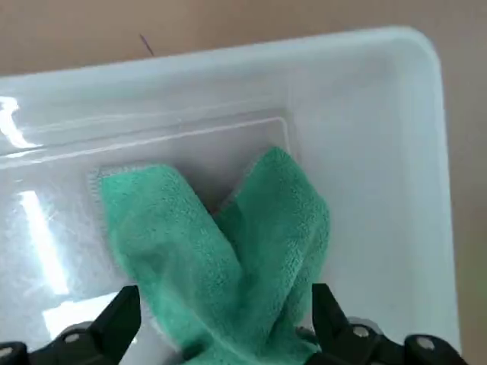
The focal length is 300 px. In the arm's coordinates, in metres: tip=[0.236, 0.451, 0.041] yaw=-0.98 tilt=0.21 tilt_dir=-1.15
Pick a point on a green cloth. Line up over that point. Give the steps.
Green cloth: at (221, 250)
Going straight down, the gripper lands at: (228, 286)
Offset right in the picture: about -0.003 m
Offset up in the picture: about 0.020 m
Picture right, in the arm's axes = (cos(yaw), sin(yaw)) = (cos(-0.98), sin(-0.98)) = (0.557, -0.830)
Picture up, in the arm's axes = (-sin(yaw), cos(yaw)) = (0.830, 0.557)
Move = offset right * picture right + offset up * picture up = -0.003 * (0.557, -0.830) + 0.020 * (0.830, 0.557) = (0.015, 0.014) m
New position = tip + move = (0.236, 0.451) + (0.015, 0.014) = (0.251, 0.465) m
Distance to move = sqrt(0.015^2 + 0.014^2) = 0.021 m
Lined up before moving (within 0.02 m)? 0.021 >= 0.02, so no
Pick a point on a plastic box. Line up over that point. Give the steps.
Plastic box: at (395, 190)
Going straight down, the gripper lands at: (228, 286)
Offset right in the picture: about 0.132 m
Offset up in the picture: about 0.038 m
Picture right, in the arm's axes = (cos(yaw), sin(yaw)) = (cos(-0.98), sin(-0.98)) = (0.557, -0.830)
Picture up, in the arm's axes = (-sin(yaw), cos(yaw)) = (0.830, 0.557)
Move = offset right * picture right + offset up * picture up = 0.132 * (0.557, -0.830) + 0.038 * (0.830, 0.557) = (0.105, -0.088) m
New position = tip + move = (0.236, 0.451) + (0.105, -0.088) = (0.341, 0.363) m
Distance to move = sqrt(0.105^2 + (-0.088)^2) = 0.137 m
Lined up before moving (within 0.02 m)? 0.137 >= 0.02, so no
